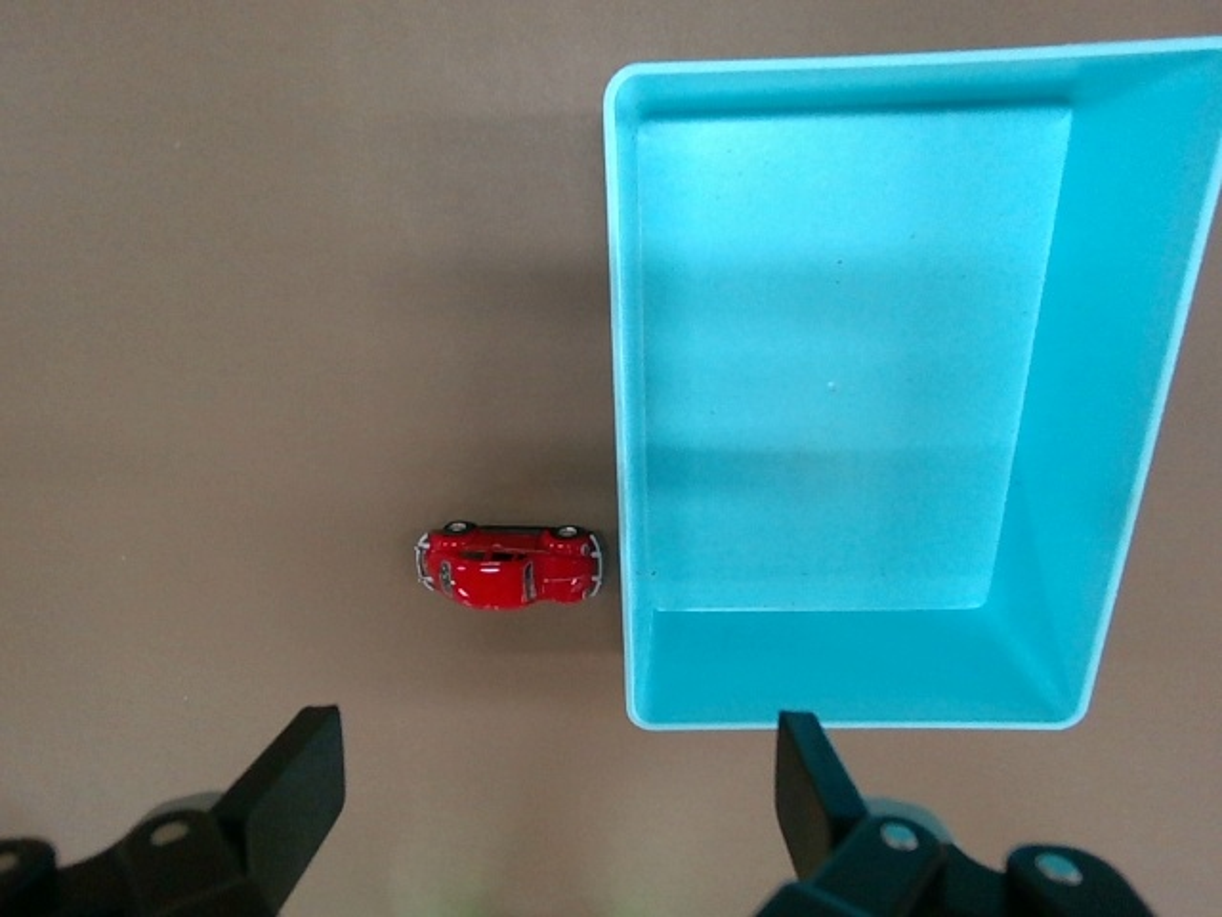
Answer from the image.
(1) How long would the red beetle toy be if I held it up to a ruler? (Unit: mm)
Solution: 116 millimeters
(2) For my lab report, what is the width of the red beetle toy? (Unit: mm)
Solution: 52 millimeters
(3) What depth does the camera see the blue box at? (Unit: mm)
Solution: 339 millimeters
